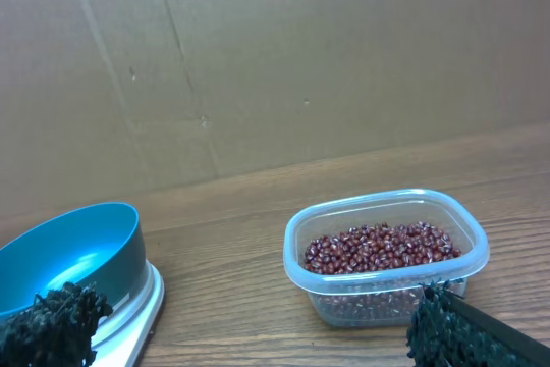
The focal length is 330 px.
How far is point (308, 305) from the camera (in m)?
0.32
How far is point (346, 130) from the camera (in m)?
0.59
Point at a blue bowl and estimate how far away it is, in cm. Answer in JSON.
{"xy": [81, 249], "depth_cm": 40.0}
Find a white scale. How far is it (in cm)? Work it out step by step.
Location: (120, 337)
Opposite edges: (115, 311), (152, 333)
Apparent size = √((152 - 115)² + (333 - 311)²) = 43 px
Actual size ≈ 4.2 cm
Distance = focal length × actual size / apparent size = 330 × 4.2 / 43 = 32.2 cm
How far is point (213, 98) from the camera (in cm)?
58.8
